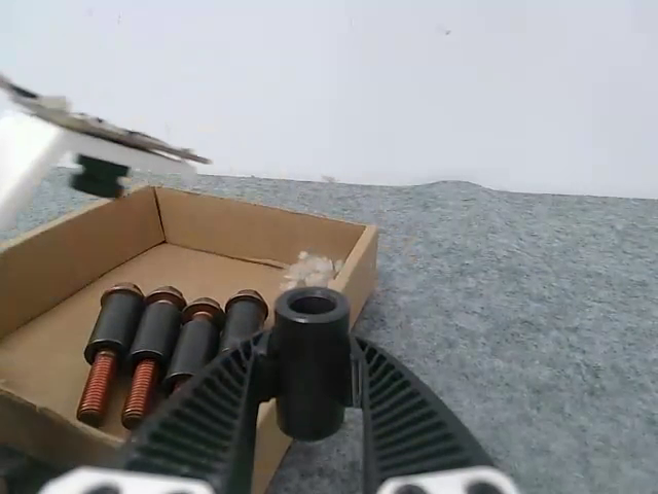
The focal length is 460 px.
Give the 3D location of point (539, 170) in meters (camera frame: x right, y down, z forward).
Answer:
(0.181, -0.070, 0.419)

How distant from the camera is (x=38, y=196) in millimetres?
372

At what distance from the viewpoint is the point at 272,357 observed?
11.2 cm

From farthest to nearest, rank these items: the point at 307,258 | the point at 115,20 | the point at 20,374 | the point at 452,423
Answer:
the point at 115,20 > the point at 307,258 > the point at 20,374 > the point at 452,423

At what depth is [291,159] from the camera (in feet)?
1.396

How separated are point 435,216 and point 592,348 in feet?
0.515

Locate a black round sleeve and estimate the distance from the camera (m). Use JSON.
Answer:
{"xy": [312, 387], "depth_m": 0.110}

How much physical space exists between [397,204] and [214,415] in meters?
0.312

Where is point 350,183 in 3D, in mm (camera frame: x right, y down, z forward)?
(10, -58, 423)

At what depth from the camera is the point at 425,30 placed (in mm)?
372

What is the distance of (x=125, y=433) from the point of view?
0.175 m

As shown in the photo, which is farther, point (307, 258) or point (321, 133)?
point (321, 133)

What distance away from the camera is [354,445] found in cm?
17.6

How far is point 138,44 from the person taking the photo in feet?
1.274

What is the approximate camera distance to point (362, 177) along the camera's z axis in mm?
429

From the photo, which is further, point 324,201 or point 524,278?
point 324,201

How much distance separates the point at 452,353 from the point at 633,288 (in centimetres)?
13.9
